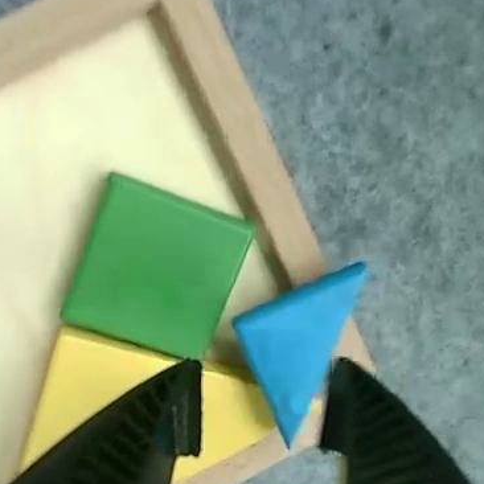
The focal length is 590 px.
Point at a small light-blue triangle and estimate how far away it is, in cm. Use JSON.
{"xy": [288, 335], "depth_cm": 13.7}
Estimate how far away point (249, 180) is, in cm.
13.6
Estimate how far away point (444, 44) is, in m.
0.144
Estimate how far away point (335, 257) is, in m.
0.153
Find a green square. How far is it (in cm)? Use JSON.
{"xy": [163, 258], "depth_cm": 13.5}
